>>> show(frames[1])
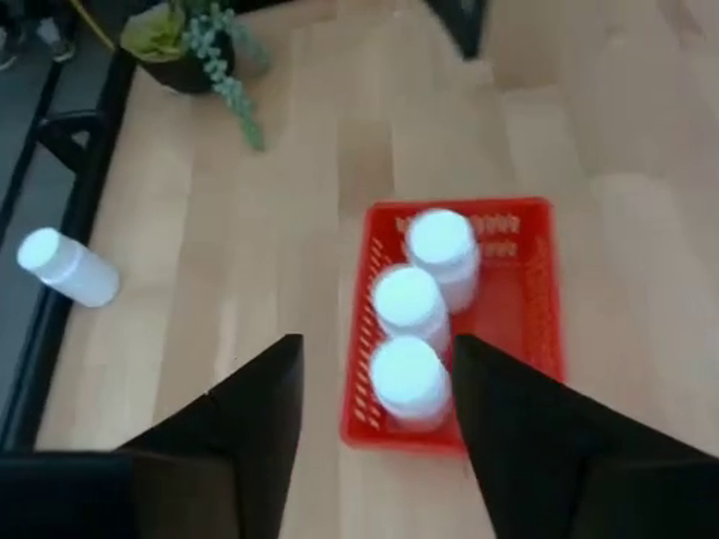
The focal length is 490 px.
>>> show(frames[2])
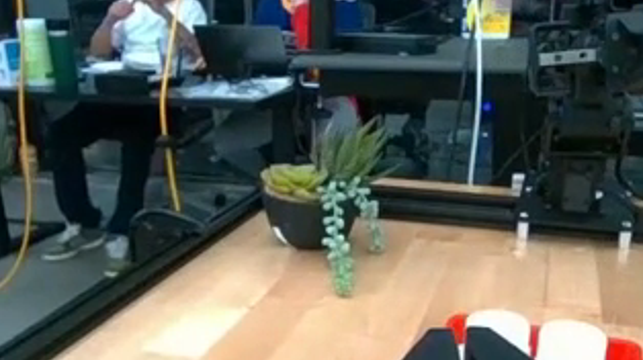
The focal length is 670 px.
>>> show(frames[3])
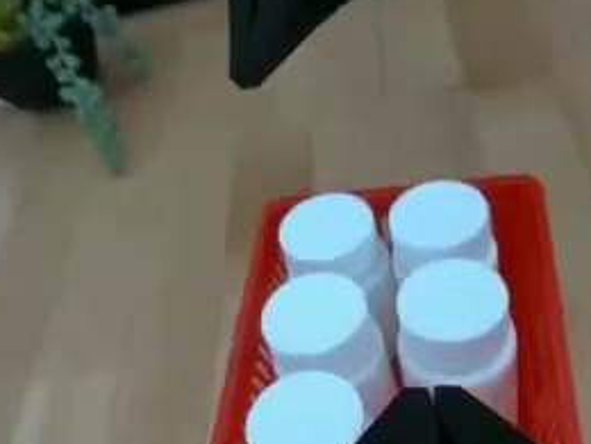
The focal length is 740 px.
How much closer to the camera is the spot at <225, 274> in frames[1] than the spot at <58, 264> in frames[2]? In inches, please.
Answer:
95.3 in
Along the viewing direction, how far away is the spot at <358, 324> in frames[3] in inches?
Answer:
9.0 in
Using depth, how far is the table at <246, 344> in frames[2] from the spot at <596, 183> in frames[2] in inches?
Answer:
16.5 in
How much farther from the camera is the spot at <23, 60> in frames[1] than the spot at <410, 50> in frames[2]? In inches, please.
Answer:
41.4 in
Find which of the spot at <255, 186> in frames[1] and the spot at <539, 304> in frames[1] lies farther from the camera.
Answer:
the spot at <255, 186> in frames[1]
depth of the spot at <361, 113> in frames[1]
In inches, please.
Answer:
17.3 in
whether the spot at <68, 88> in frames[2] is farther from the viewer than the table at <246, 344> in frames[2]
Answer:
yep
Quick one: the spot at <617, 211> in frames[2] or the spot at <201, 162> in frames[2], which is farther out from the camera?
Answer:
the spot at <201, 162> in frames[2]
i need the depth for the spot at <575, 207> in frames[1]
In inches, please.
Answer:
13.9 in
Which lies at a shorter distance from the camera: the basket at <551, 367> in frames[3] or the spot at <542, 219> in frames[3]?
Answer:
the basket at <551, 367> in frames[3]
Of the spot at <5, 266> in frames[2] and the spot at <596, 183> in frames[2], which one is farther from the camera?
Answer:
the spot at <5, 266> in frames[2]
